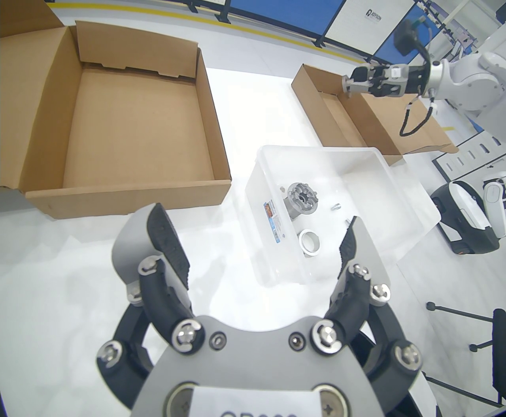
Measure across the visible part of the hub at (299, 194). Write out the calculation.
Real span ≈ 5.5 cm
Endpoints: (295, 183), (306, 214)
Span in pixels = √((306 − 295)² + (214 − 183)²) = 33 px
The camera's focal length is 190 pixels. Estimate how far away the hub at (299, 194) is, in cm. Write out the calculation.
Distance = focal length × real span / span in pixels = 190 × 5.5 / 33 = 31.7 cm
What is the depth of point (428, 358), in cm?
97.0
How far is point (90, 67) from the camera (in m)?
0.322
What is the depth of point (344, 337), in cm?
6.1
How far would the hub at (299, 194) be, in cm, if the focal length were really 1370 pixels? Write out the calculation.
Distance = focal length × real span / span in pixels = 1370 × 5.5 / 33 = 228.3 cm
